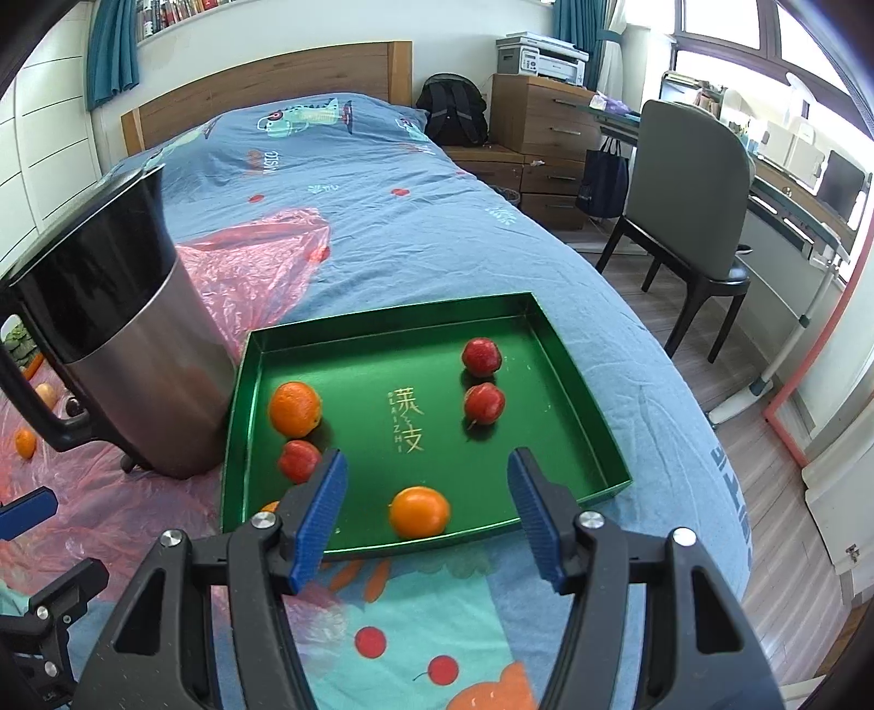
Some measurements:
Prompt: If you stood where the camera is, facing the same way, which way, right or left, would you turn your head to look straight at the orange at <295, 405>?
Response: Left

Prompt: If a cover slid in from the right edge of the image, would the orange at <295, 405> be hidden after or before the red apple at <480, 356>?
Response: After

